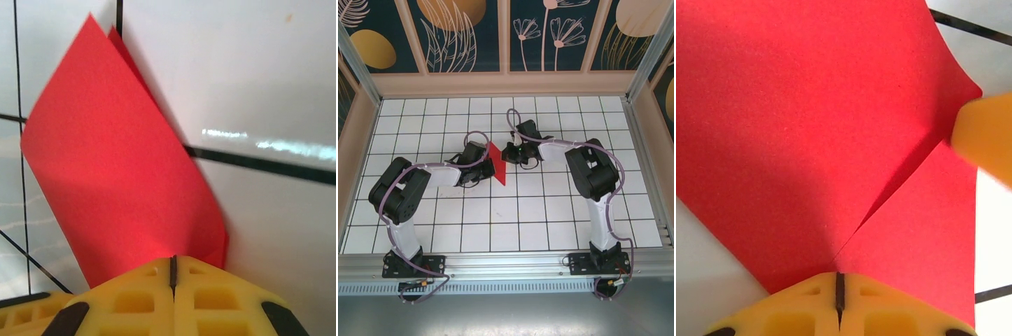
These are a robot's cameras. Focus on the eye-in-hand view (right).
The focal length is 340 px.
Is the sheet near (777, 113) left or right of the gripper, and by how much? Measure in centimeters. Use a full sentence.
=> The lateral shift required before the jaws line up with the sheet near (777, 113) is 1.7cm left.
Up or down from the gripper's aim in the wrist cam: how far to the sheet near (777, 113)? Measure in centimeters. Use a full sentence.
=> Relative to where the jaws point in the wrist view, the sheet near (777, 113) is 4.5cm up.
